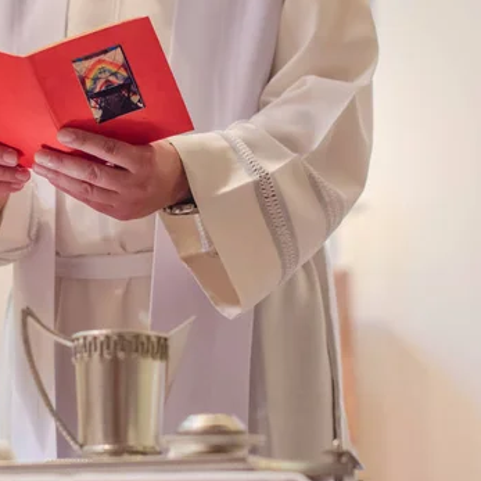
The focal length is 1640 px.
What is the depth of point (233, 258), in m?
1.807
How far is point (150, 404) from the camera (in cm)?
149.1
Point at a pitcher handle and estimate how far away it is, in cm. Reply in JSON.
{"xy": [39, 377], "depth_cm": 163.1}
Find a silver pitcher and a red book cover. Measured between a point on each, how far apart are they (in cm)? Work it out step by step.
Silver pitcher: at (115, 386), depth: about 148.3 cm
Red book cover: at (68, 88), depth: about 160.9 cm
Offset across the image: about 28.2 cm
Depth offset = 160.9 - 148.3 = 12.6 cm
Distance = sqrt(offset across the image^2 + depth offset^2) = sqrt(28.2^2 + 12.6^2) = 30.9 cm
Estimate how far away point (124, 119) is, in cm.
165.4
